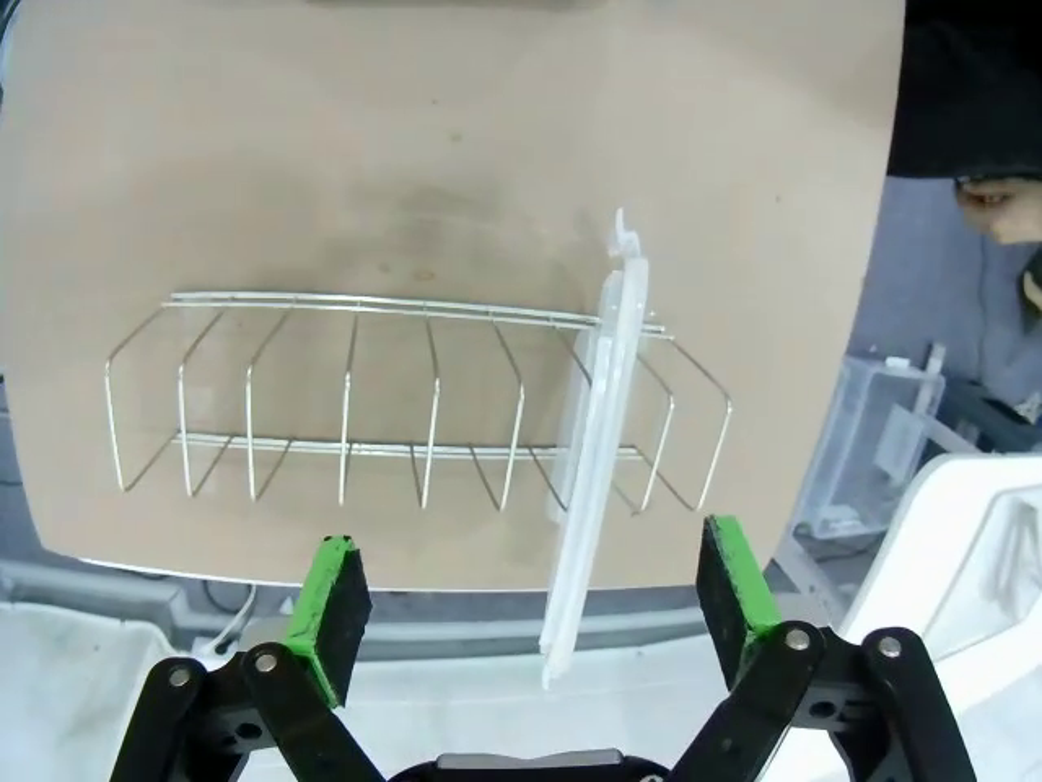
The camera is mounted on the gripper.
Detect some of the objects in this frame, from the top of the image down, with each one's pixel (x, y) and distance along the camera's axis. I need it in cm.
clear plastic container: [871, 442]; 157.7 cm
metal wire rack: [494, 465]; 37.9 cm

